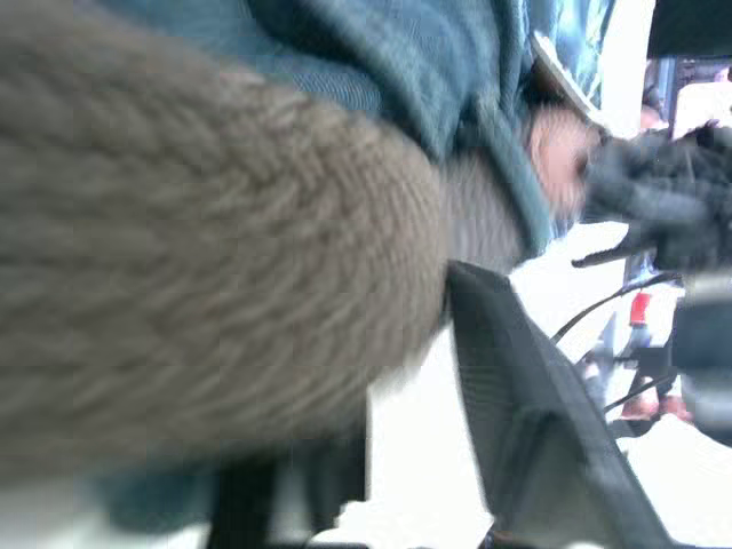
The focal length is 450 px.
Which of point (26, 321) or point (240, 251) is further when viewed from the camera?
point (240, 251)

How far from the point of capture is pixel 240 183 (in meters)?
0.071

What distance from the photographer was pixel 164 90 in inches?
2.67

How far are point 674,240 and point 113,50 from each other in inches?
7.86

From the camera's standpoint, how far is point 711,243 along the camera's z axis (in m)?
0.171

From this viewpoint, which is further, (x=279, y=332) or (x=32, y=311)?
(x=279, y=332)

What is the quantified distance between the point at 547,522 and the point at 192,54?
98 mm

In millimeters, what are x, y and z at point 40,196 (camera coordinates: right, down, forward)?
(-36, -9, 49)

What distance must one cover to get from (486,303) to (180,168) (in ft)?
0.176

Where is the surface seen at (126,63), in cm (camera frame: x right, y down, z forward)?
(-3.5, -3.1, 6.6)

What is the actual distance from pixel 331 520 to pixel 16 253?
5.7cm

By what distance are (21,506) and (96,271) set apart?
4.4 centimetres

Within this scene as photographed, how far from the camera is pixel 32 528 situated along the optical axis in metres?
0.070

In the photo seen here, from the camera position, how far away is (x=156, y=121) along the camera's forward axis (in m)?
0.066

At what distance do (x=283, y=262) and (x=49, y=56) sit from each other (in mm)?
41

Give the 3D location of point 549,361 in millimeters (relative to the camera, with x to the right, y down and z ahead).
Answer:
(29, 13, 68)

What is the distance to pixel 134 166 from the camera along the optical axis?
0.194ft

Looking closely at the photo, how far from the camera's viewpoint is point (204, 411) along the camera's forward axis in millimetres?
66

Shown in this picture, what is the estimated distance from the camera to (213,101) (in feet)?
0.238

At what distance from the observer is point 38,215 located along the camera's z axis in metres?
0.049

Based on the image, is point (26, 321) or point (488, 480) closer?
point (26, 321)
